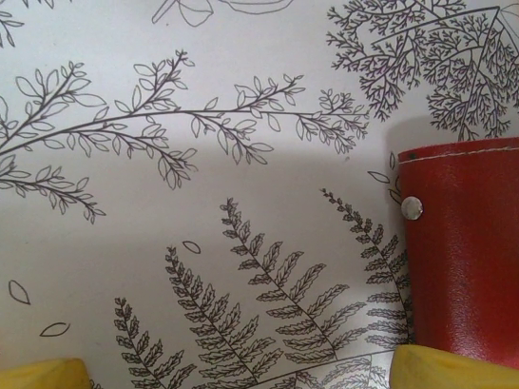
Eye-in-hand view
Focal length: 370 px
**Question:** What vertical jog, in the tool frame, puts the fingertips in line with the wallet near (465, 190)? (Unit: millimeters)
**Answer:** 39 mm up

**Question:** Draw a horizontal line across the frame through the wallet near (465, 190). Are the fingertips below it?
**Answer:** yes

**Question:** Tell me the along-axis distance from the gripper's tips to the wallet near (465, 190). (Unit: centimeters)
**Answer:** 2.1 cm

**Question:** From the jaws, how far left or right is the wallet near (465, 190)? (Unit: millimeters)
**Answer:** 60 mm to the right

